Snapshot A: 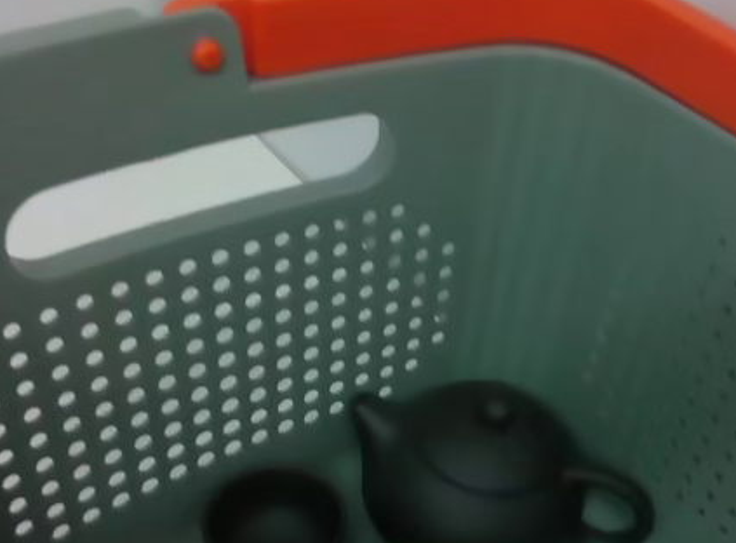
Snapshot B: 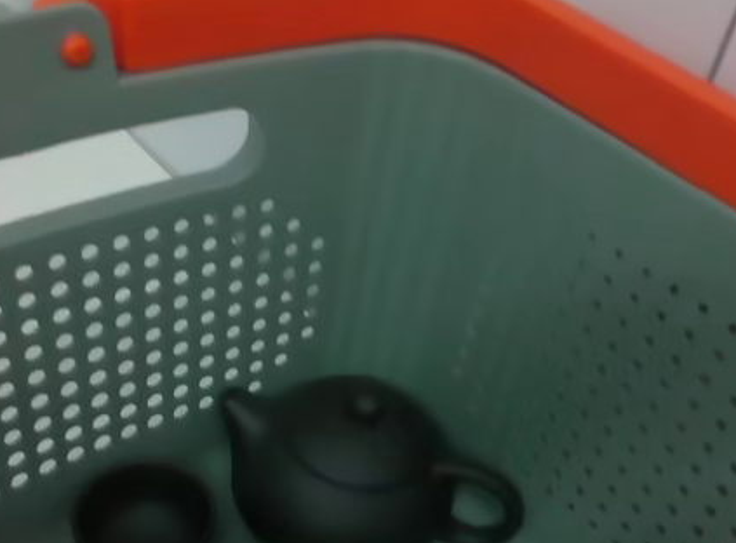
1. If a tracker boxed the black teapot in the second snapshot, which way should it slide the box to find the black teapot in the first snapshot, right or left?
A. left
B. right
B.
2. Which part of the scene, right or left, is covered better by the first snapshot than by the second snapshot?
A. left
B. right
A.
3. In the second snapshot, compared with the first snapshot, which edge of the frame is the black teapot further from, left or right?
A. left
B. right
B.
